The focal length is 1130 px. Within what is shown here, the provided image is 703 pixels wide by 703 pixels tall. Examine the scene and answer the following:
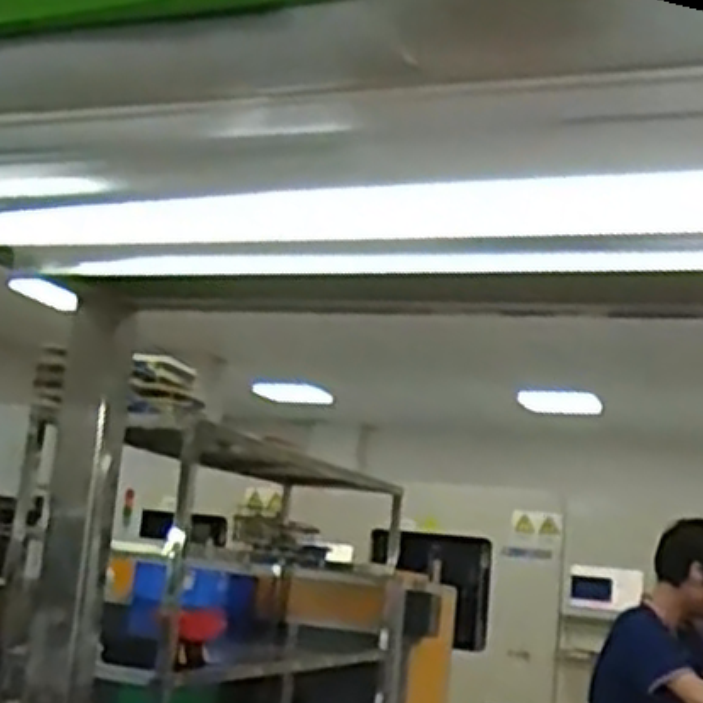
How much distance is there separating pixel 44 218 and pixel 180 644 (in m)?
2.282

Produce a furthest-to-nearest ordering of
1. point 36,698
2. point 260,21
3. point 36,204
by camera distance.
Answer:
point 36,698 > point 36,204 > point 260,21

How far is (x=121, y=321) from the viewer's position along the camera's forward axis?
0.660 m

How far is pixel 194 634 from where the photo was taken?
2574 mm

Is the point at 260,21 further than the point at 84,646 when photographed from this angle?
No

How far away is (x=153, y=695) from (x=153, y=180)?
2.345 metres

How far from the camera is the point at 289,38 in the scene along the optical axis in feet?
1.218

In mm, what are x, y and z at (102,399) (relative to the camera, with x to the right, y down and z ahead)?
(-145, 28, 649)

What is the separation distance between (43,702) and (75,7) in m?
0.399

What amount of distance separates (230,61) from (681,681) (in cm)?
269.4

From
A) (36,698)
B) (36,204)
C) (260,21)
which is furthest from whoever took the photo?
(36,698)

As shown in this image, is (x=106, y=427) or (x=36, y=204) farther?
(x=106, y=427)

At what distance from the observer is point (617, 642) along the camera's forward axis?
2.785 metres

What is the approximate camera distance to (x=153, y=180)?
19.57 inches

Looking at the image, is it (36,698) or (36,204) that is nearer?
(36,204)

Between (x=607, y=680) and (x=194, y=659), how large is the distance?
3.305 ft

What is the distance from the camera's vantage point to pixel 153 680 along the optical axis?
2.634 metres

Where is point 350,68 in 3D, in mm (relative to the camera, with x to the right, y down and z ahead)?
(0, -95, 381)

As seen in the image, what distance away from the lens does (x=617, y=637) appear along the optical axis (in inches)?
109.66

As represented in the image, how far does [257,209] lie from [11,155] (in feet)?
0.482

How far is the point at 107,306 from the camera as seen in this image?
643mm

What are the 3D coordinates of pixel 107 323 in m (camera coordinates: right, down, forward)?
(-0.142, -0.016, 0.651)

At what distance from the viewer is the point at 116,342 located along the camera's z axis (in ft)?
2.165
